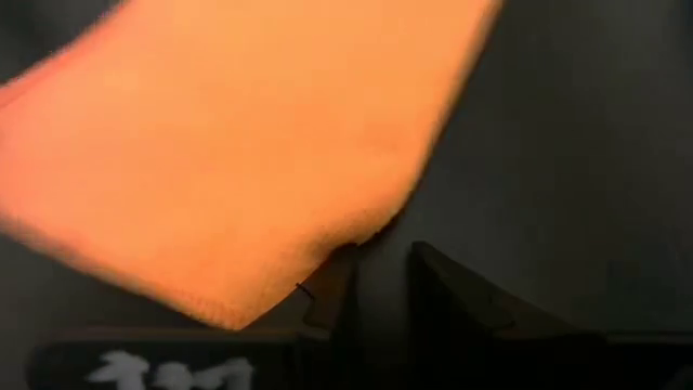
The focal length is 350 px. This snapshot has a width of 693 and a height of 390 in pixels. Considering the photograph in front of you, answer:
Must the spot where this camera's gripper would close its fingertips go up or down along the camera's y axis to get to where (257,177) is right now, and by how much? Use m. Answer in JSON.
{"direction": "up", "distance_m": 0.026}

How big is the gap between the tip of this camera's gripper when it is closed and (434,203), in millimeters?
27

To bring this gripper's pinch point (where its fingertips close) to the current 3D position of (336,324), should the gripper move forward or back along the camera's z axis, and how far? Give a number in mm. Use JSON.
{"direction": "back", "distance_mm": 47}

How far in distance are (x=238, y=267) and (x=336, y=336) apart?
0.061 metres

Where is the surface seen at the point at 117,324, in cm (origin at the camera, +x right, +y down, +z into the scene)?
(-7.2, 4.0, 10.8)

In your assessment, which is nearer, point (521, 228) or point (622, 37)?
point (521, 228)

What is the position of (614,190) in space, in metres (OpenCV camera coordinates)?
(0.087, -0.002, 0.113)

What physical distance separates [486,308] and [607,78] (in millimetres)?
118

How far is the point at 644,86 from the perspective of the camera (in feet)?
0.418

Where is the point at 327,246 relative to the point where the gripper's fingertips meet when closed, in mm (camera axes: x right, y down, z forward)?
(-17, -3, 5)

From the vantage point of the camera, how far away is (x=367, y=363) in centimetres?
9.8

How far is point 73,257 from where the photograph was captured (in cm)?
11.6

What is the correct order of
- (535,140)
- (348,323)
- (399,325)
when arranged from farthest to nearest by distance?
1. (535,140)
2. (399,325)
3. (348,323)

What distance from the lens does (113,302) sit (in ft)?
0.366

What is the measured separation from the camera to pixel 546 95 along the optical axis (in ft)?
0.429

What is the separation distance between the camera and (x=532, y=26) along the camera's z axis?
0.472 ft

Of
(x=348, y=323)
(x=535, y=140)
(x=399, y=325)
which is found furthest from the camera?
(x=535, y=140)

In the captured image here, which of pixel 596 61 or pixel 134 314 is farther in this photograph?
pixel 596 61

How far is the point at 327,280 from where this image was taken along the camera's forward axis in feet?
0.255

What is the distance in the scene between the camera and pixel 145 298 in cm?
11.3

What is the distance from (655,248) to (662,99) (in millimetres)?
58

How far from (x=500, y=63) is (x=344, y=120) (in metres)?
0.067

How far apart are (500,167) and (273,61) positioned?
9.5 centimetres

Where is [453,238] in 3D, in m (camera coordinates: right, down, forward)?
(0.034, 0.013, 0.112)

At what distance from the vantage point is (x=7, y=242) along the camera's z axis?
118 mm

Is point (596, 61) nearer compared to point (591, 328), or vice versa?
point (591, 328)

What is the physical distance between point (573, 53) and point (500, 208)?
75 millimetres
